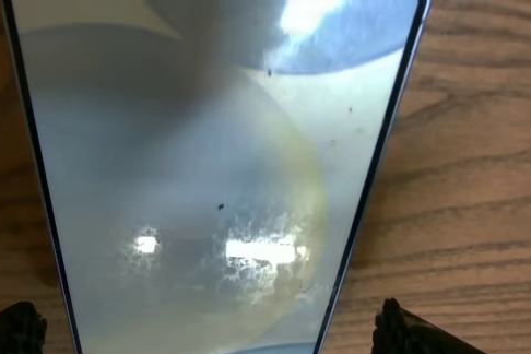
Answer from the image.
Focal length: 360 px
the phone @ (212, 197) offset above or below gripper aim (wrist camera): 3.7cm up
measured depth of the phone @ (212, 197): 8.1cm
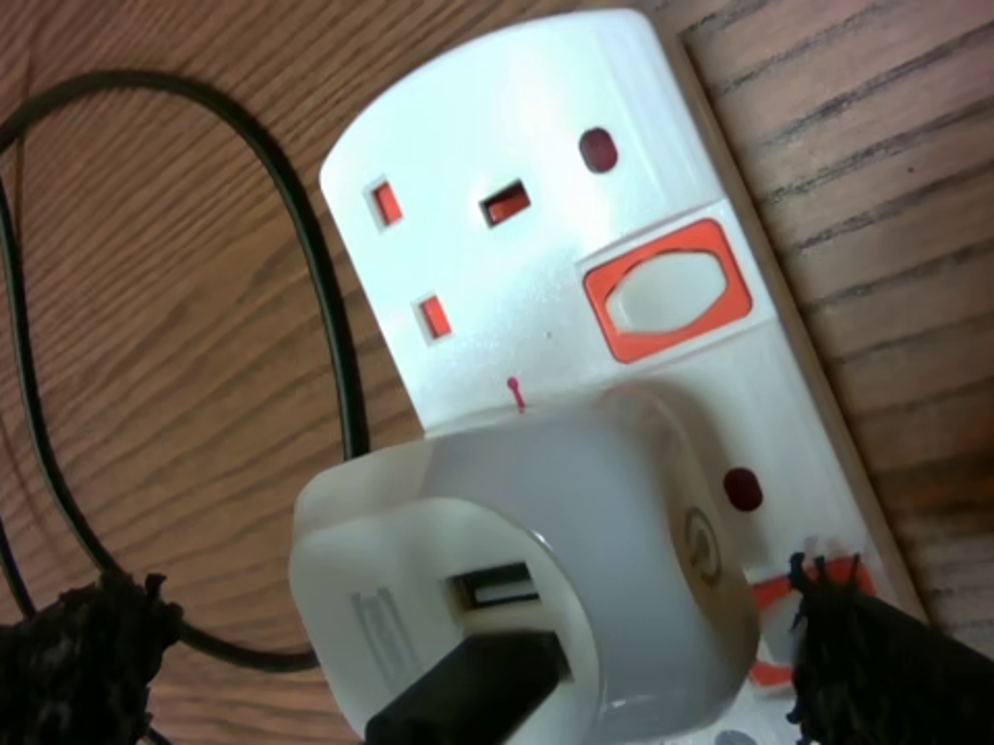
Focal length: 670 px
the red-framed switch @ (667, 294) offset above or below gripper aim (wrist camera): 4.0cm up
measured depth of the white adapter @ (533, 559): 7.9cm
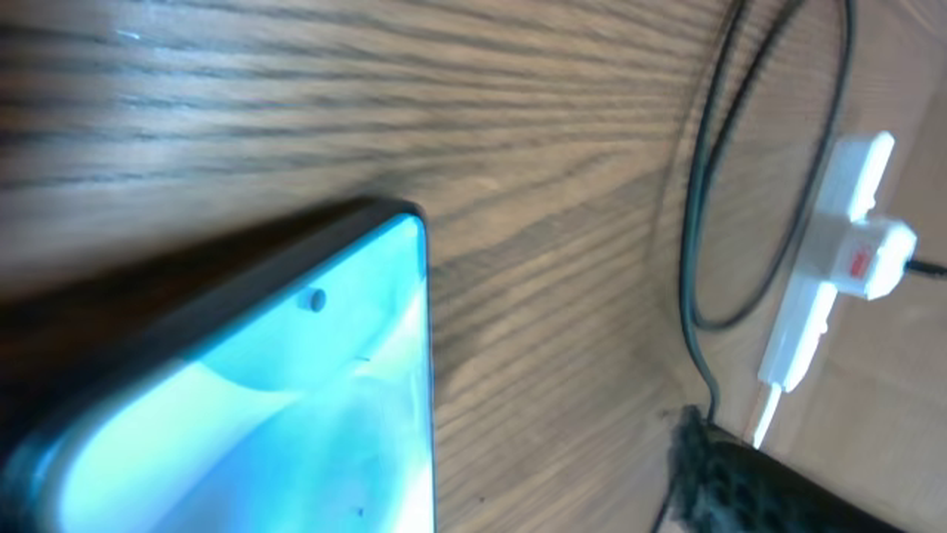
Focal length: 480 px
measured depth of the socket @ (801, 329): 37.5cm
